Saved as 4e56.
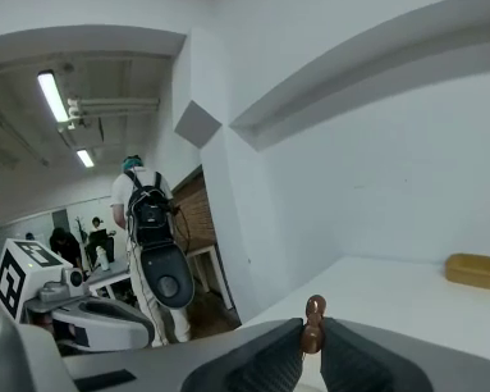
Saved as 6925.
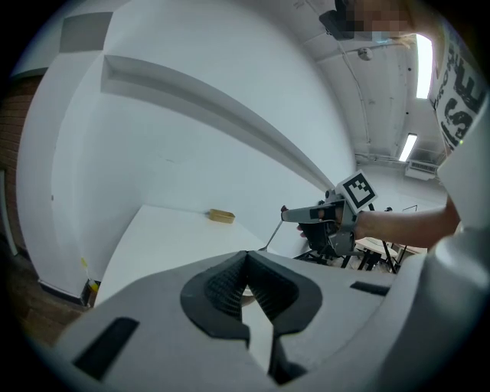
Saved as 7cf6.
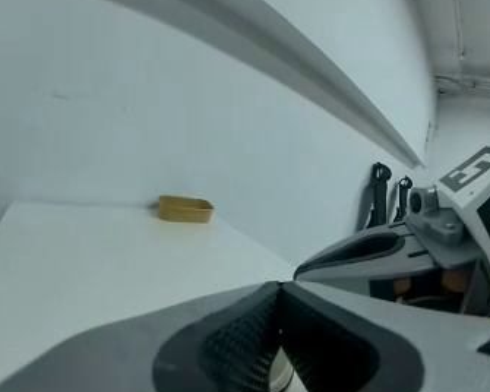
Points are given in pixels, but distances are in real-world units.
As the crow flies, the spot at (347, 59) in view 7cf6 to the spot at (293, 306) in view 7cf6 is 49.1 inches.
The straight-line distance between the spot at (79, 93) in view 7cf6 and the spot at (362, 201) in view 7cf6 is 83.2 inches.
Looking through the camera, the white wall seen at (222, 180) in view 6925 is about 32.3 inches away.
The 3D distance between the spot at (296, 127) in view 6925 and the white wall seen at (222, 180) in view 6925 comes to 33.3 inches.
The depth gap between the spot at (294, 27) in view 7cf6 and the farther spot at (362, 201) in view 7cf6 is 47.9 inches.
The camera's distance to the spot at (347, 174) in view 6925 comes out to 97.5 inches.
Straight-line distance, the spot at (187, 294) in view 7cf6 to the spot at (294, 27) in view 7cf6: 35.8 inches.
